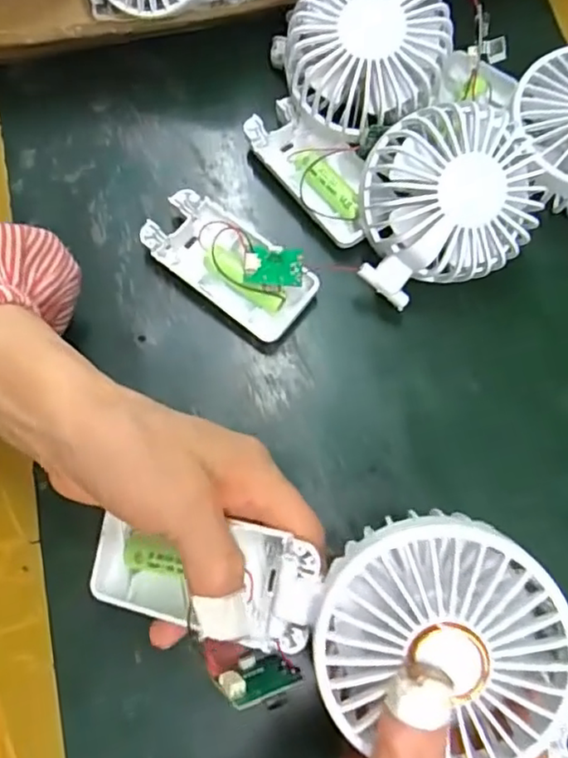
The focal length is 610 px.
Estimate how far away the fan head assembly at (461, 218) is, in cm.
30.4
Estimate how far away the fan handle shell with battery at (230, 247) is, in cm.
32.0
